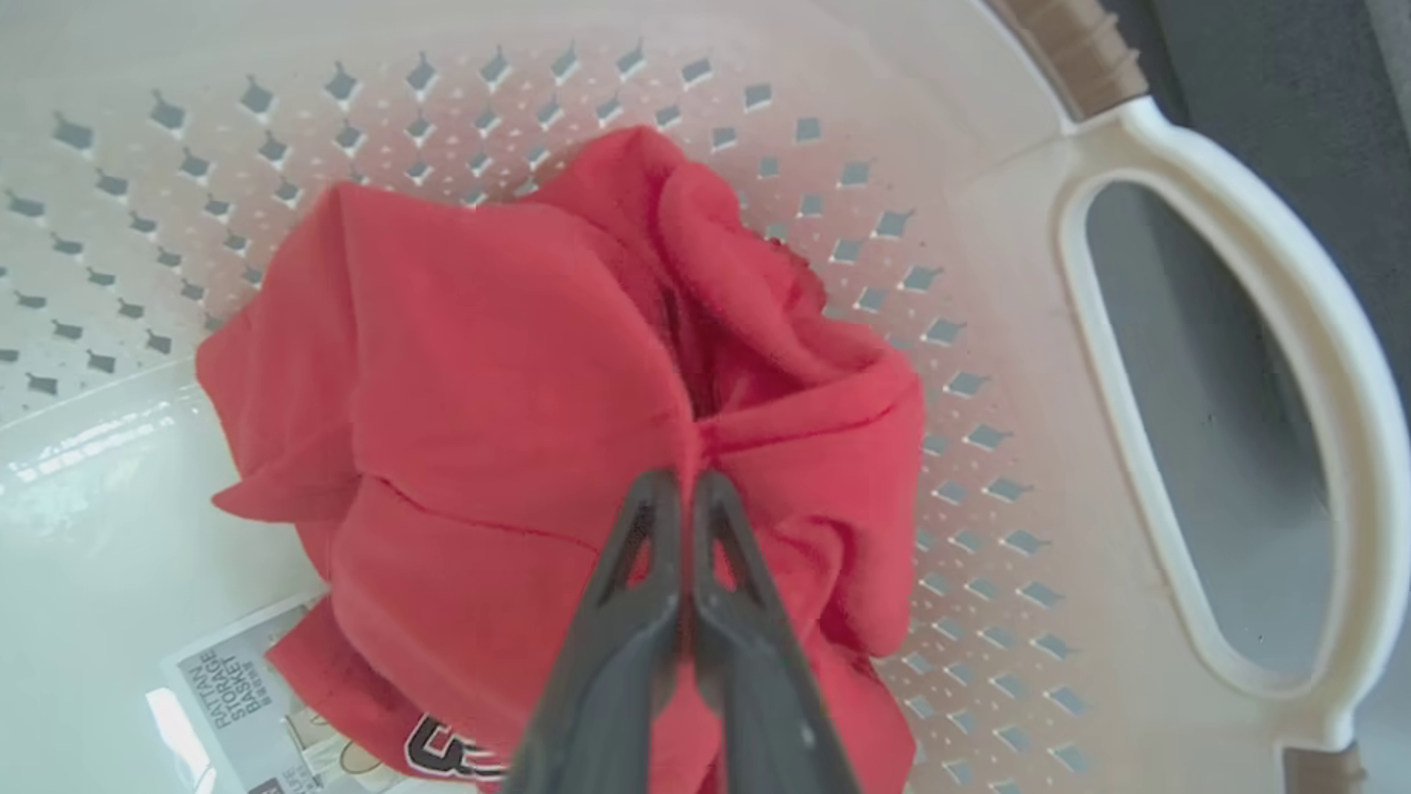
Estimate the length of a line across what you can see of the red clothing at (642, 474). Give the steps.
True span ≈ 14.1 cm
Edges: (237, 463), (915, 482)
Span in pixels = √((915 − 237)² + (482 − 463)²) = 678 px
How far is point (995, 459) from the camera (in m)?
0.166
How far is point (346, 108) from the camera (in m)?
0.119
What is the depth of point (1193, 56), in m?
0.273
